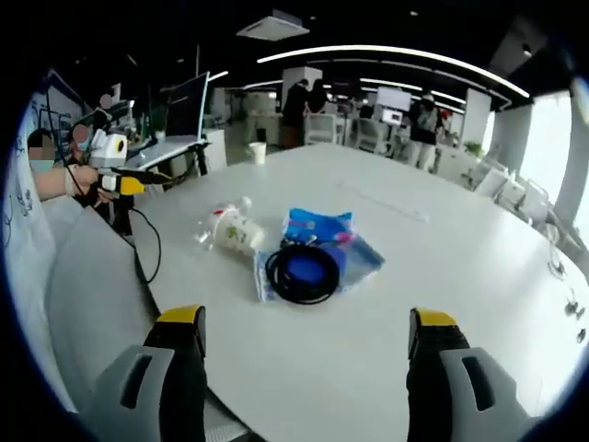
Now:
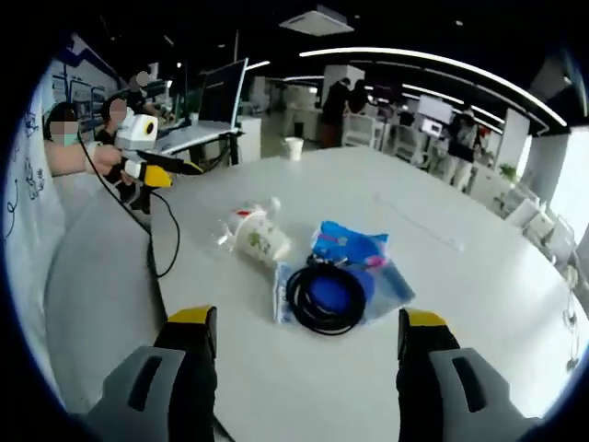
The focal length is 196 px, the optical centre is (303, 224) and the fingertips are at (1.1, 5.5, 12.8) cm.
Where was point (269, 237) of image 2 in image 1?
[244, 228]
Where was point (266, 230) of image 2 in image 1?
[241, 223]
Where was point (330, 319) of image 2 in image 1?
[310, 290]
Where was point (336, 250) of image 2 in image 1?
[306, 233]
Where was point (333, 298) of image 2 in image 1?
[310, 273]
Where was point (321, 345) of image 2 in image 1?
[303, 316]
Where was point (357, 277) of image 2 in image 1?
[329, 253]
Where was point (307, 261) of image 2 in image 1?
[281, 245]
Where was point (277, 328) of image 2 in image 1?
[262, 306]
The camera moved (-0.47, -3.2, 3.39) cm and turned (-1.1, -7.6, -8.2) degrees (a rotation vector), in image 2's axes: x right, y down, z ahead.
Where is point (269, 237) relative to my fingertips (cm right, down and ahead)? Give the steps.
In image 1: (244, 228)
Lens distortion: too large to triangulate
Depth ≈ 29.5 cm
Right of the camera ≈ -5.3 cm
Down from the camera ≈ 2.0 cm
From the fingertips = (right, down, depth) - fingertips = (-5.3, 2.0, 29.5) - (1.1, 5.5, 12.8) = (-6.4, -3.5, 16.7) cm
Would the fingertips close on that exact spot? no
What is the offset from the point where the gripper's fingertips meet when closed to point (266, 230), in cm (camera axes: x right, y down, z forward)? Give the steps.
In image 1: (241, 223)
Lens distortion: too large to triangulate
Depth ≈ 30.2 cm
Right of the camera = (x - centre x) × depth / focal length = (266 - 303) × 30.2 / 196 = -5.7 cm
Down from the camera = (y - centre y) × depth / focal length = (230 - 224) × 30.2 / 196 = 0.9 cm
From the fingertips = (right, down, depth) - fingertips = (-5.7, 0.9, 30.2) - (1.1, 5.5, 12.8) = (-6.8, -4.6, 17.4) cm
Would the fingertips close on that exact spot? no
